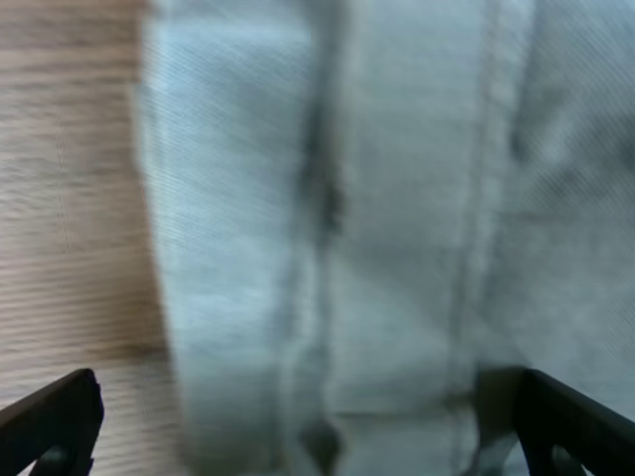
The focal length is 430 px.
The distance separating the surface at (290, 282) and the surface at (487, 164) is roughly 5 cm.
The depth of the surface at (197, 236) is 10 cm.
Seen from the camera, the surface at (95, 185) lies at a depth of 10 cm.
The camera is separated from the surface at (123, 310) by 11 cm.
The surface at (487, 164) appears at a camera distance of 10 cm.
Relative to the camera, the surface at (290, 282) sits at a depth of 10 cm.
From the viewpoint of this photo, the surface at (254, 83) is 9 cm away.
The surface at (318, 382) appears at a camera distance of 11 cm.
